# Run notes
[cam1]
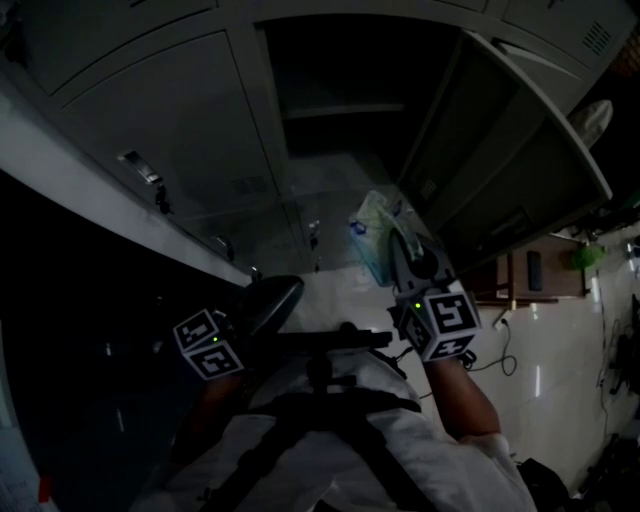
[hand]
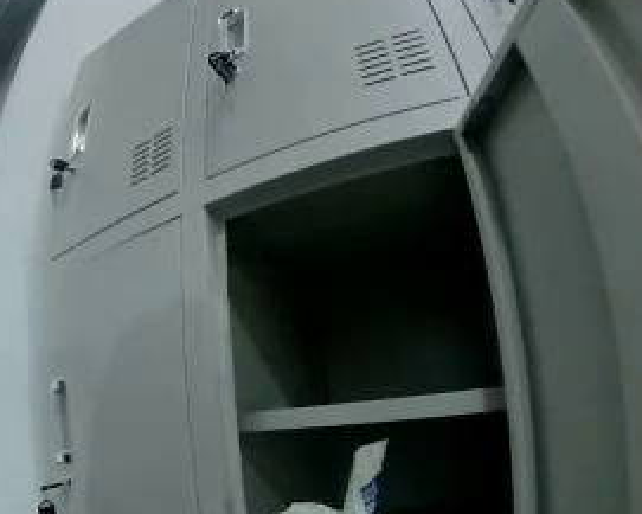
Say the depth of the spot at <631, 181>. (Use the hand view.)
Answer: 5.1 inches or so.
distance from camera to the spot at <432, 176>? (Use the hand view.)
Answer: 13.9 inches or so.
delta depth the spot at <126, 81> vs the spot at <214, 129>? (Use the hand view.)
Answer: I'd say 4.9 inches.
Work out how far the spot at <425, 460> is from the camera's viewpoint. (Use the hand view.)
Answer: Its depth is about 20.9 inches.
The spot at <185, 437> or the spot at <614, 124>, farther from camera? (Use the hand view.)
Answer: Looks like the spot at <185, 437>.
